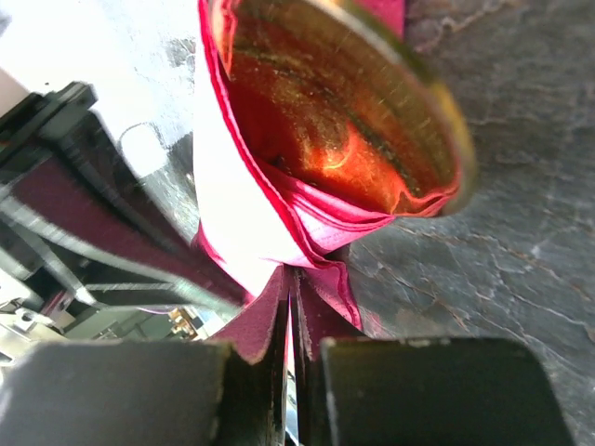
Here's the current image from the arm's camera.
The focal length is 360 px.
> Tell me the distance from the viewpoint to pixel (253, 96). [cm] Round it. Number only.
9
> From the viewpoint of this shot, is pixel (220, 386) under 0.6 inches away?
no
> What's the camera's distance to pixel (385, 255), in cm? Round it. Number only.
9
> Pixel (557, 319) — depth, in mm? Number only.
63
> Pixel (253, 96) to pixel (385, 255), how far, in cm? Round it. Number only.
5
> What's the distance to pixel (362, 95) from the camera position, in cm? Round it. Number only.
7
